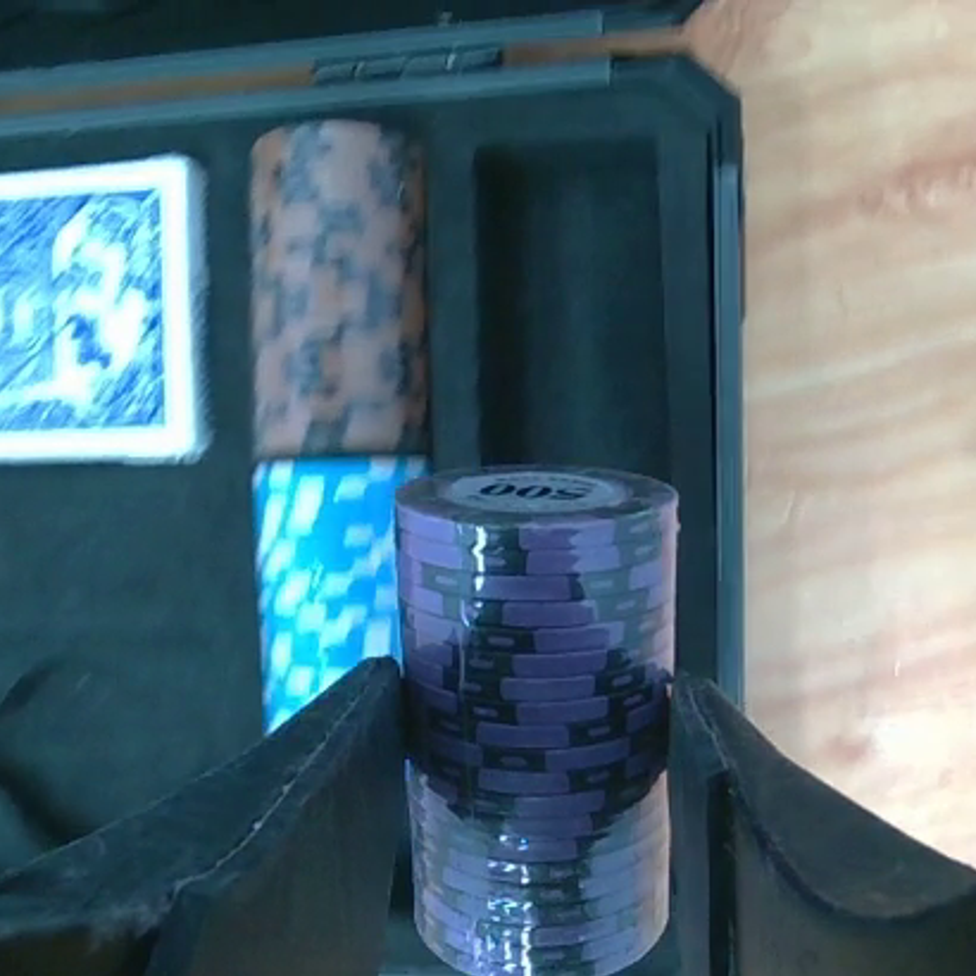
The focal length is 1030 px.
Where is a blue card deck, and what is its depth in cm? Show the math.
Location: (22, 313)
Edge pixels: (17, 172), (26, 459)
Apparent span = sqrt((26 - 17)^2 + (459 - 172)^2) = 287 px
True span ≈ 6.6 cm
Depth = focal length * true span / apparent span = 1030 * 6.6 / 287 = 23.7 cm
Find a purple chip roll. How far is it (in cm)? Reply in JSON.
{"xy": [536, 717], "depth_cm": 13.3}
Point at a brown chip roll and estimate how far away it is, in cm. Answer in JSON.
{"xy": [341, 286], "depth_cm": 21.2}
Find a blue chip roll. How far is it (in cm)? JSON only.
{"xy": [324, 584], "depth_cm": 21.4}
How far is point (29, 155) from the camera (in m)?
0.24
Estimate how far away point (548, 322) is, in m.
0.24
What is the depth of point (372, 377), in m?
0.21
